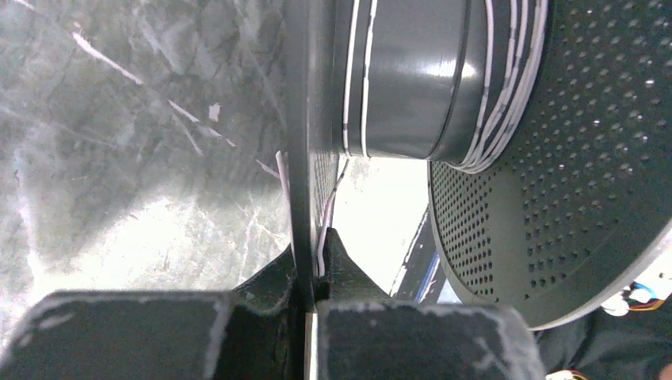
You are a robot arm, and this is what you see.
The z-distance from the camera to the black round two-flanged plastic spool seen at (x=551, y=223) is nine centimetres.
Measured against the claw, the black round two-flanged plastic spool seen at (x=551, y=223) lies right.
